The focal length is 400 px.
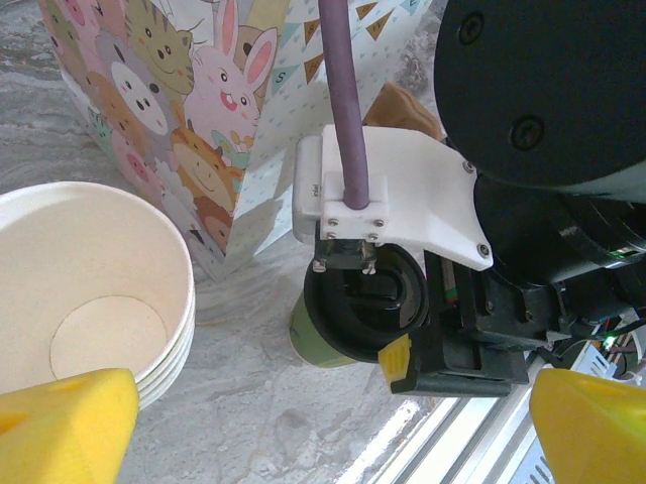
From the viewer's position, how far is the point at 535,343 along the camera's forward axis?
162 mm

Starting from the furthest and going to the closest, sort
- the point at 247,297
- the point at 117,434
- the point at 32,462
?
the point at 247,297, the point at 117,434, the point at 32,462

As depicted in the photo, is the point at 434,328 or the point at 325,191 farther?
the point at 434,328

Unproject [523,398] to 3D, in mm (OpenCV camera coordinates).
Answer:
(196, 157, 394)

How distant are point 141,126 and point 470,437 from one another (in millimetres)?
373

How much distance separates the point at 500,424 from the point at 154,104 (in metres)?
0.394

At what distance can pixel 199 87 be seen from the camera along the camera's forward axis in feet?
0.616

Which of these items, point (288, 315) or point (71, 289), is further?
point (288, 315)

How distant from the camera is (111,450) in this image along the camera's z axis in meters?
0.085

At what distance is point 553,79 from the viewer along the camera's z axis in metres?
0.064

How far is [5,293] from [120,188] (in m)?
0.202

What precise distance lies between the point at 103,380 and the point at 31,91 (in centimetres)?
40.1

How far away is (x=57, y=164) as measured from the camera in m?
0.342

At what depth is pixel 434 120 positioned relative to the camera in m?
0.415

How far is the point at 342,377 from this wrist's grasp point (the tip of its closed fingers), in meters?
0.263

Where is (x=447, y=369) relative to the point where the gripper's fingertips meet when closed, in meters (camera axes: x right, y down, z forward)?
(0.045, 0.014, 0.061)

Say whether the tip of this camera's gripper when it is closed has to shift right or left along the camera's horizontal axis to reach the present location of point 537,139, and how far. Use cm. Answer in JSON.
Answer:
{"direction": "right", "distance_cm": 3.5}

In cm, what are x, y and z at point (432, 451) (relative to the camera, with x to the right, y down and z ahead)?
(9.1, 18.1, 34.1)

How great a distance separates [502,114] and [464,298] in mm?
93

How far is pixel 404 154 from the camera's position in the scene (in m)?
0.155

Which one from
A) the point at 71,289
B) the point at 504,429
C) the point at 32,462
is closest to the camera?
the point at 32,462

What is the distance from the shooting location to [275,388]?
1.052ft

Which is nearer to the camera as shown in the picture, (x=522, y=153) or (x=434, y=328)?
(x=522, y=153)

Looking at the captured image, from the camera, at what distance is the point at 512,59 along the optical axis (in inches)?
2.79

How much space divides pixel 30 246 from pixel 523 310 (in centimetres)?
20.9

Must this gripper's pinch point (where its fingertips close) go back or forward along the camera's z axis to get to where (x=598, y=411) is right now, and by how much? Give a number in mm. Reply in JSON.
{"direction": "back", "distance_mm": 21}

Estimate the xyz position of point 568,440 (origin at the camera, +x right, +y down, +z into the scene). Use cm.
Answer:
(5.0, 4.1, 8.1)
